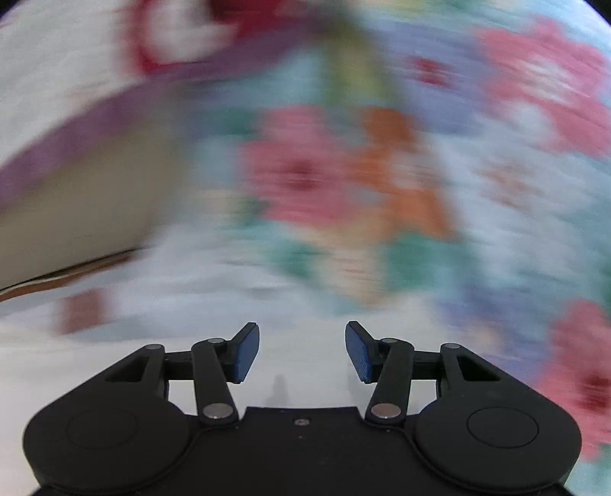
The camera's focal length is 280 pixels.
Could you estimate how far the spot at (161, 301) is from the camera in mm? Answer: 270 mm
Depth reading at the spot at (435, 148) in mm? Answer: 257 mm
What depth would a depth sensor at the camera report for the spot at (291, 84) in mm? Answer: 268 mm
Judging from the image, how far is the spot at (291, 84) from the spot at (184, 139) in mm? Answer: 140 mm
